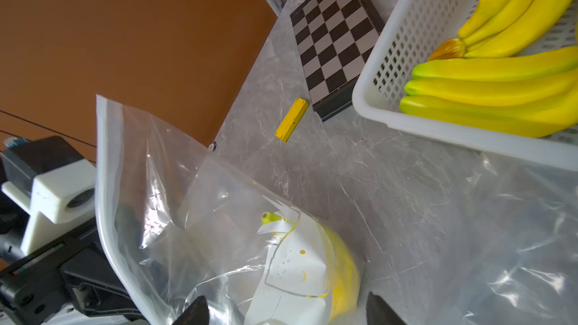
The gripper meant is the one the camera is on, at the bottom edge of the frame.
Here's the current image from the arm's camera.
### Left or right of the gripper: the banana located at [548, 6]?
That's right.

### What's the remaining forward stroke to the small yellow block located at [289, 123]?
Roughly 41 centimeters ahead of the tips.

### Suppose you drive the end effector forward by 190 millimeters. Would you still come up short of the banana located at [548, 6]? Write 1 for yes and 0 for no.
1

